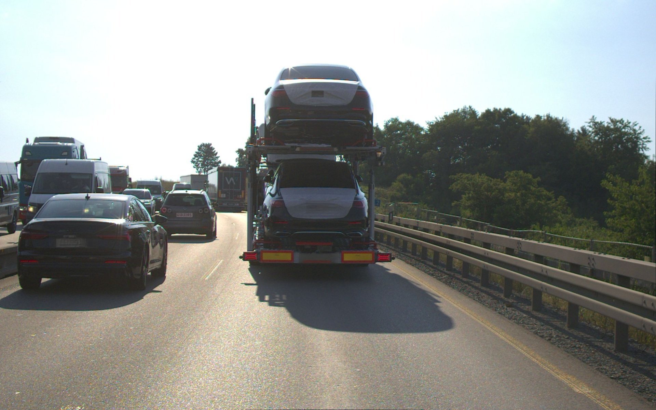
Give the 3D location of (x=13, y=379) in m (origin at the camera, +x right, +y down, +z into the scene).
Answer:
(-2.48, 1.41, 9.30)

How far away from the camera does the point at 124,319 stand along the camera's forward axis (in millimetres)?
13631

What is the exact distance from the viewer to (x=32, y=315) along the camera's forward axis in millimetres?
13913

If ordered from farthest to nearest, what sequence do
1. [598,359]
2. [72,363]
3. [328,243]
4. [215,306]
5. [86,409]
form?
[328,243]
[215,306]
[598,359]
[72,363]
[86,409]

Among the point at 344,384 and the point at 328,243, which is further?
the point at 328,243

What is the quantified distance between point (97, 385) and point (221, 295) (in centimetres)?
805

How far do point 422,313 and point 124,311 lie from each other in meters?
3.75

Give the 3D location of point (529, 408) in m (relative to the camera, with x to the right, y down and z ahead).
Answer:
(1.43, 1.45, 8.25)

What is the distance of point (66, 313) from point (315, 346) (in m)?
4.05

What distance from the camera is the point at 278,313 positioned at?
14538 mm

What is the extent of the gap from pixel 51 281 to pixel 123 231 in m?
1.26

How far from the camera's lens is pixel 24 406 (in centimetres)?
815

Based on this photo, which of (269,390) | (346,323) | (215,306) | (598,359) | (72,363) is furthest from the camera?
(215,306)

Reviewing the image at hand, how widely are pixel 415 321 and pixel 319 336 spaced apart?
6.24 ft

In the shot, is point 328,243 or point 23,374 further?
point 328,243

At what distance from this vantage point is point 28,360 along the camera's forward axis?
10.4 metres

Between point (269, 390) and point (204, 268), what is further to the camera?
point (204, 268)

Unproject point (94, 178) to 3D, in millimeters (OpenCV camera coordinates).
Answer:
(-7379, -713, 37410)

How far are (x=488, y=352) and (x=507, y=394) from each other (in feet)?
7.59

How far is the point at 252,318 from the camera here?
14.0 meters

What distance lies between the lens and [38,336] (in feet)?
39.2

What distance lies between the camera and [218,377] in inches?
374

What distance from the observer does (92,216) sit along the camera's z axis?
1667 centimetres
